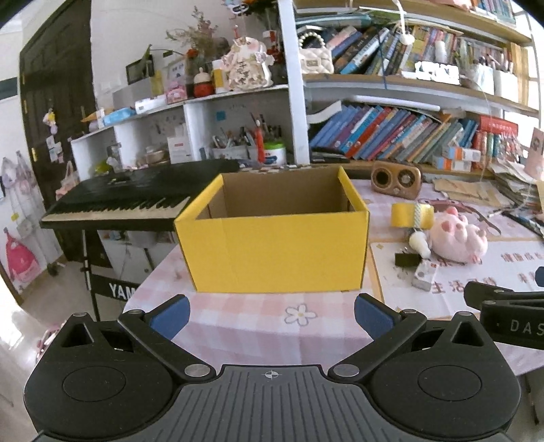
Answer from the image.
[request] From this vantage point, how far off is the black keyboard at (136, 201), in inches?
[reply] approximately 28.5 in
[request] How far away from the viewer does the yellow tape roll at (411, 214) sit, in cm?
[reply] approximately 38.2 cm
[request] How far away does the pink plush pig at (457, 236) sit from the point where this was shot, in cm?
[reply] approximately 31.7 cm
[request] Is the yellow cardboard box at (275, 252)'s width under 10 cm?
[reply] no
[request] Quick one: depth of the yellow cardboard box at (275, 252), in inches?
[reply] approximately 12.0 in
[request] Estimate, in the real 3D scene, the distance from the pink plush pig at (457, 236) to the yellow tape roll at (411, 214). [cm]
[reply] approximately 9.1 cm
